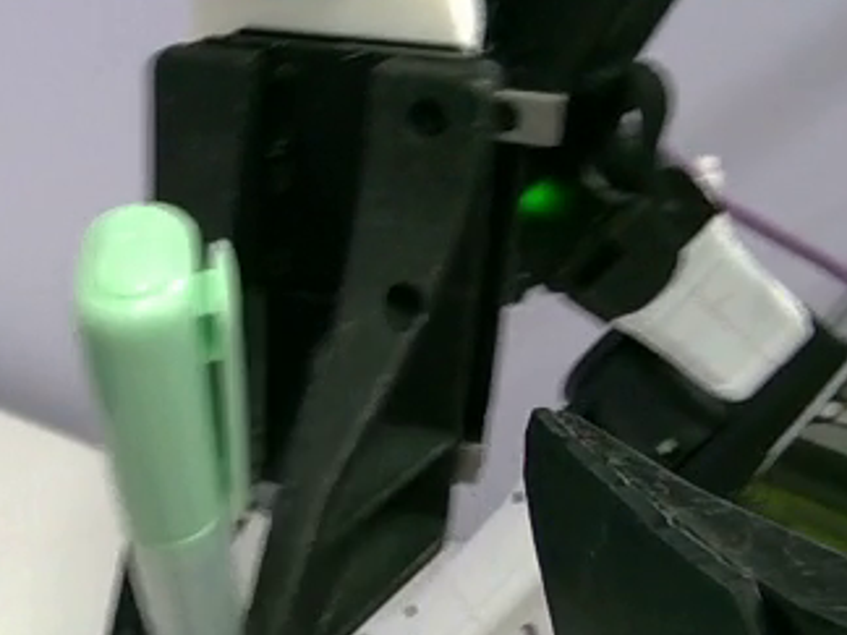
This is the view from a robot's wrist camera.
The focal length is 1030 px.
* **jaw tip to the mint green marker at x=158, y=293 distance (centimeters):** 3.8
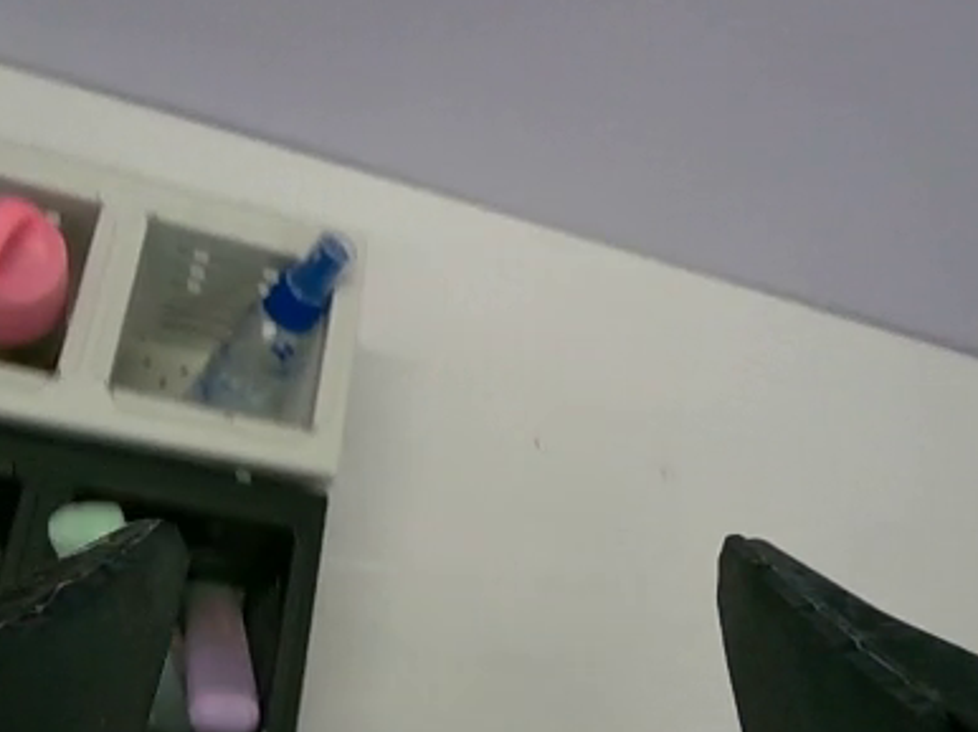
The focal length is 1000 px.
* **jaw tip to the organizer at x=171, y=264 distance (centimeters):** 29.8
